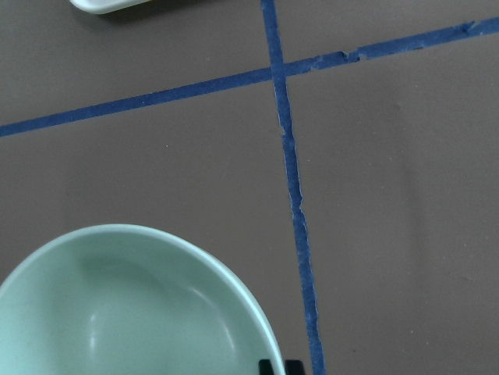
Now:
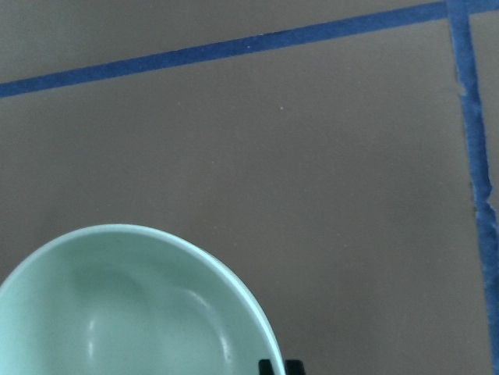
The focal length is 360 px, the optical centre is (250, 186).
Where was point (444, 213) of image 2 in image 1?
[273, 216]
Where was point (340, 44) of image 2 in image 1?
[203, 99]
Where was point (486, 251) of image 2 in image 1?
[299, 242]
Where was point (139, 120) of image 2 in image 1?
[73, 156]
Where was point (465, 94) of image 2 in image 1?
[284, 133]
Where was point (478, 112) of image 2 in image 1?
[292, 146]
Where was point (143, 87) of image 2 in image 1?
[73, 132]
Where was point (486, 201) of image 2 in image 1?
[299, 207]
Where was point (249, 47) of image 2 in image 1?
[143, 102]
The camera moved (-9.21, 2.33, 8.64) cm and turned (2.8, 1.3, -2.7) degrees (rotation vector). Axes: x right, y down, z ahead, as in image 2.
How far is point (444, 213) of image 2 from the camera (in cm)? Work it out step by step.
Same point in image 1: (273, 216)
Lens distortion: small
Corrected for the turn = (273, 216) rotated by (-2.8, -1.3, 2.7) degrees = (263, 235)
Disparity in x = 263 - 444 = -181 px
Pixels from centre = 263 - 250 = 13 px
Depth = (focal length * move right - pixels from centre * move ahead) / disparity = (360 * (-9.21) - 13 * 8.64) / (-181) = (-3315.6 - 112.32) / (-181) = -3427.92 / (-181) = 18.9 cm
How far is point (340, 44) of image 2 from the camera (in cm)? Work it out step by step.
Same point in image 1: (203, 99)
Lens distortion: small
Corrected for the turn = (203, 99) rotated by (-2.8, -1.3, 2.7) degrees = (199, 115)
Disparity in x = 199 - 340 = -141 px
Pixels from centre = 199 - 250 = -51 px
Depth = (focal length * move right - pixels from centre * move ahead) / disparity = (360 * (-9.21) - (-51) * 8.64) / (-141) = (-3315.6 - (-440.64)) / (-141) = -2874.96 / (-141) = 20.4 cm
